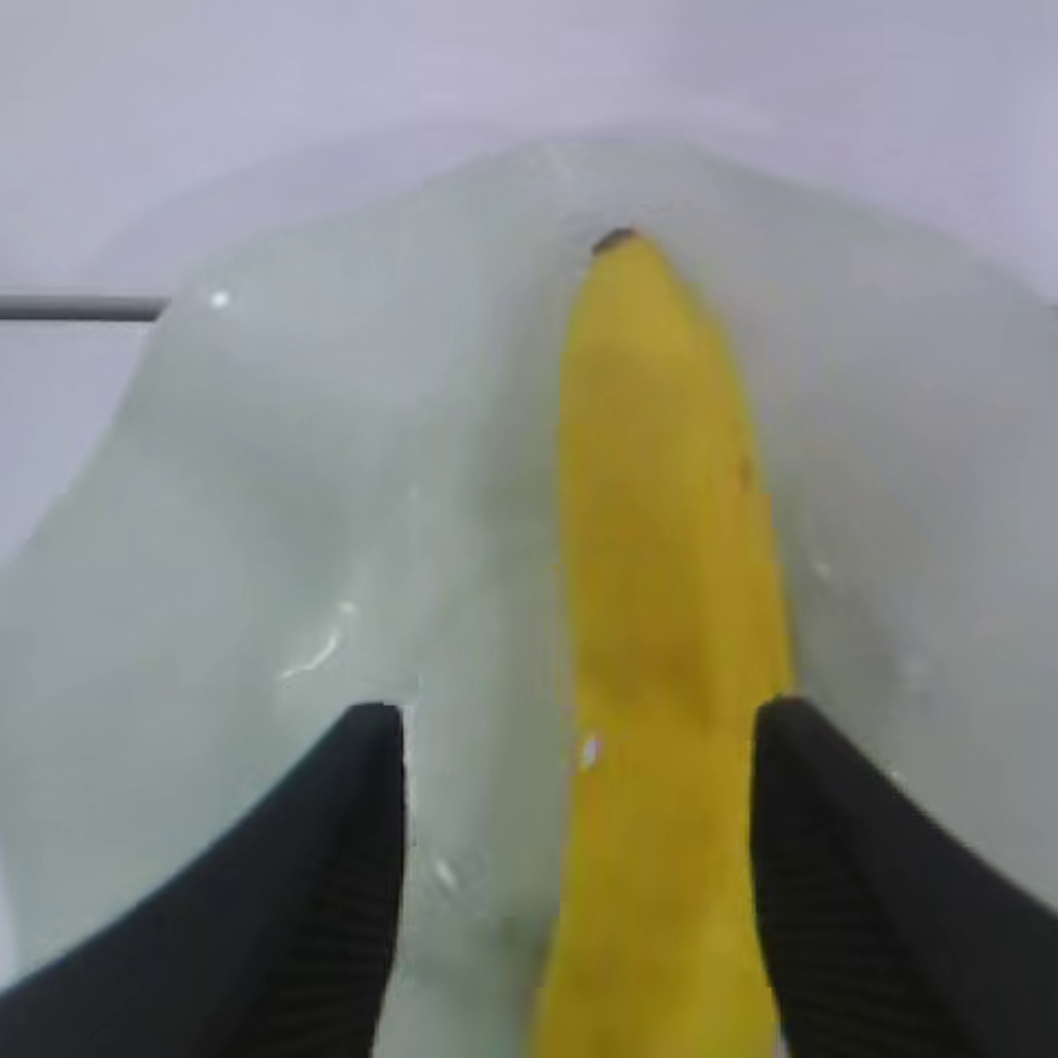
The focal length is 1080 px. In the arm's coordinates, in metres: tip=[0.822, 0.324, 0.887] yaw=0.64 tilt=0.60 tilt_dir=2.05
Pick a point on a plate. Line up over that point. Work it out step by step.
Plate: pixel (210, 664)
Where the gripper would land: (518, 760)
Error right in the picture ≈ -0.063 m
Error up in the picture ≈ 0.019 m
Picture right, in the arm's axes = (cos(yaw), sin(yaw)) = (cos(0.64), sin(0.64)) = (0.802, 0.597)
Picture up, in the arm's axes = (-sin(yaw), cos(yaw)) = (-0.597, 0.802)
Move = error right × picture right + error up × picture up = -0.063 × (0.802, 0.597) + 0.019 × (-0.597, 0.802) = (-0.062, -0.022) m
Goal = tip + move = (0.822, 0.324) + (-0.062, -0.022) = (0.760, 0.302) m
Length of the move = √((-0.062)² + (-0.022)²) = 0.066 m
Lined up to begin with (within 0.02 m)? 0.066 ≥ 0.02, so no
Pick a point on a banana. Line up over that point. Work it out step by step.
Banana: pixel (668, 664)
Where the gripper would land: (518, 760)
Error right in the picture ≈ 0.023 m
Error up in the picture ≈ 0.017 m
Picture right, in the arm's axes = (cos(yaw), sin(yaw)) = (cos(0.64), sin(0.64)) = (0.802, 0.597)
Picture up, in the arm's axes = (-sin(yaw), cos(yaw)) = (-0.597, 0.802)
Move = error right × picture right + error up × picture up = 0.023 × (0.802, 0.597) + 0.017 × (-0.597, 0.802) = (0.008, 0.027) m
Goal = tip + move = (0.822, 0.324) + (0.008, 0.027) = (0.830, 0.351) m
Length of the move = √(0.008² + 0.027²) = 0.028 m
Lined up to begin with (within 0.02 m)? 0.028 ≥ 0.02, so no
